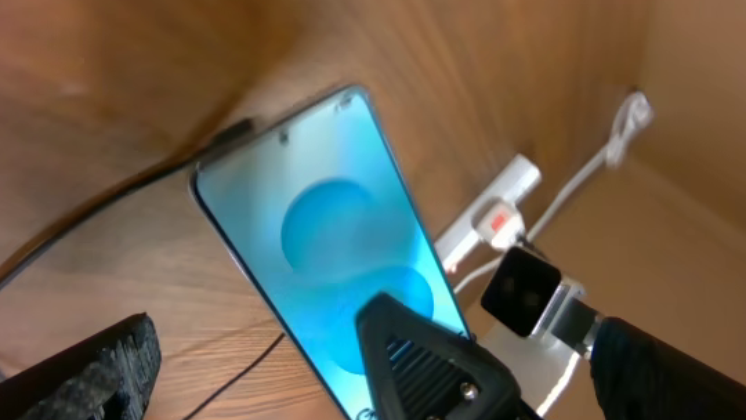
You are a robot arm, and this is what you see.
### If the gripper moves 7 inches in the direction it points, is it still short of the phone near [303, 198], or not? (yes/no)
No.

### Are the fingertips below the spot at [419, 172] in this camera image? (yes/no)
Yes.

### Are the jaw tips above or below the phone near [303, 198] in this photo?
Below.

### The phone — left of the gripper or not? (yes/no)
Yes.

